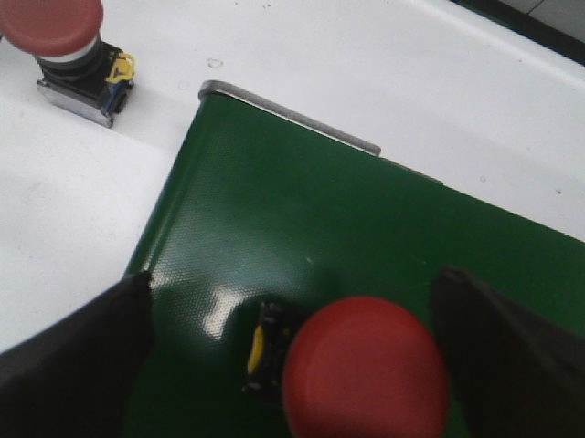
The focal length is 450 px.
Am I right that the spot at pixel <241, 198> is closer to the camera than the spot at pixel <26, 130>, or not? Answer yes or no.
Answer: Yes
From this vantage point, how far off is the spot at pixel <292, 224>? Use meters.
Answer: About 0.180 m
Not the pixel distance, the real one: how far is the spot at pixel <35, 99> from the spot at pixel <554, 141>? Use meters.
Answer: About 0.321 m
Depth to the spot at pixel <554, 141>, please. Use meters.
Answer: About 0.307 m
Need depth of the spot at pixel <469, 74> from the camera. Use meters.
Answer: About 0.304 m
I'm wondering how far the spot at pixel <26, 130> is from the spot at pixel <241, 198>. Use meters.
Answer: About 0.134 m
